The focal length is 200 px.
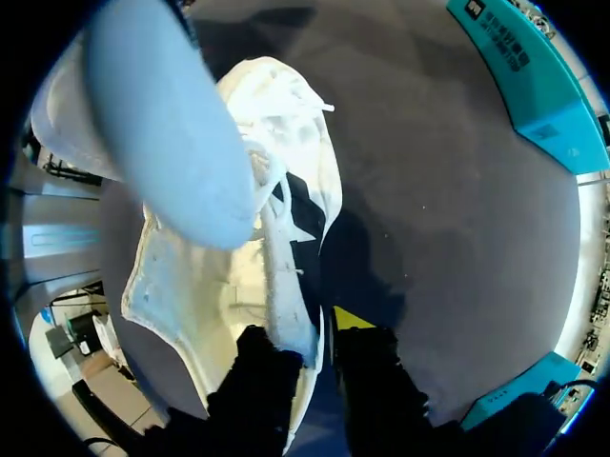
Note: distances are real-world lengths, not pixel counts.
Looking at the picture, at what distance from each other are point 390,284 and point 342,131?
13.8 cm

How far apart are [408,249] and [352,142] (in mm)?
104

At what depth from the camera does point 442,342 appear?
6.24 inches

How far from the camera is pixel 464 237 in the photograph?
15.5 centimetres

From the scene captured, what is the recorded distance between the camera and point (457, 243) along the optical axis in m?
0.15

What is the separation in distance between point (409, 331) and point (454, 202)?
129mm

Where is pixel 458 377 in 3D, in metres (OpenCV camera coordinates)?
(0.180, 0.184, 0.158)

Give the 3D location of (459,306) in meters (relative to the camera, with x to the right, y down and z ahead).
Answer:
(0.143, 0.073, 0.157)

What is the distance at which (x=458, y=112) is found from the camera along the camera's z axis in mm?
150

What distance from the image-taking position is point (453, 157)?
0.15 meters

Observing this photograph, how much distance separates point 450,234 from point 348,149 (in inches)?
4.73

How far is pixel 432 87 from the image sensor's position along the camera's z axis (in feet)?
0.49

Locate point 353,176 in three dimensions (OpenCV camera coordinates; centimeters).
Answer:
(2.9, -4.7, 16.0)

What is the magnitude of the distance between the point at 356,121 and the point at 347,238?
0.10 metres

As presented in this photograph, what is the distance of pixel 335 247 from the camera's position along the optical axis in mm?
162

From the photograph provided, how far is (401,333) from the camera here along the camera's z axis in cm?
16.1

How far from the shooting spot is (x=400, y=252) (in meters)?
0.16

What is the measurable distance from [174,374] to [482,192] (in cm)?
45.3
